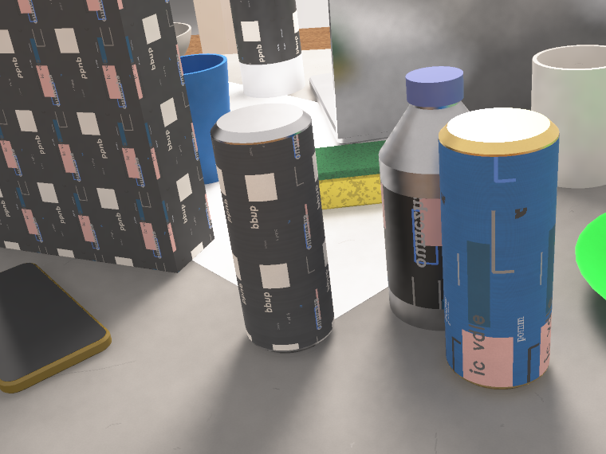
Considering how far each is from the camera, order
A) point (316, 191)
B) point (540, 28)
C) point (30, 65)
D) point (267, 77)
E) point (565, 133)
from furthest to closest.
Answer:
point (267, 77) > point (540, 28) > point (565, 133) > point (30, 65) > point (316, 191)

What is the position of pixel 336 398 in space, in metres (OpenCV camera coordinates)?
(0.018, 0.089, 0.383)

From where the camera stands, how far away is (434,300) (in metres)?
0.42

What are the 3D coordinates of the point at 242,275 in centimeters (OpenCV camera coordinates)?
(-3.3, 2.7, 40.5)

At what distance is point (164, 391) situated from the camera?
0.40 meters

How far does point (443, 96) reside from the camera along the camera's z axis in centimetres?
37.9

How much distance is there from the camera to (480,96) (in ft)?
2.27

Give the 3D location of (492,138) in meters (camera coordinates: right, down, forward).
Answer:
(0.082, -0.038, 0.320)

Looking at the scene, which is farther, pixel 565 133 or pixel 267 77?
pixel 267 77

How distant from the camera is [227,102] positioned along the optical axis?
2.105 ft

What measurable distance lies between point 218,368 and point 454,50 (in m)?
0.38

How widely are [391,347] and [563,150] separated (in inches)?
9.40

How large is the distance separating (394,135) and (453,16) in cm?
28.0

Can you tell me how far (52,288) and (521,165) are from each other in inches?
13.11

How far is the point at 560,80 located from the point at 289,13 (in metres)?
0.39

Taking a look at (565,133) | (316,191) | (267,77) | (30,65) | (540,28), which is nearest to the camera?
(316,191)

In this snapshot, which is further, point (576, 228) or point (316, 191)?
point (576, 228)

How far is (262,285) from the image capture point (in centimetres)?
39.8

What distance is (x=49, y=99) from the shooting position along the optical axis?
493mm

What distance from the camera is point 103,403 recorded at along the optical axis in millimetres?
401

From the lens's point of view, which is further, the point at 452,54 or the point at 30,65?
the point at 452,54

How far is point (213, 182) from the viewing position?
2.162 ft

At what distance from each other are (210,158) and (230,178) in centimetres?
27.8
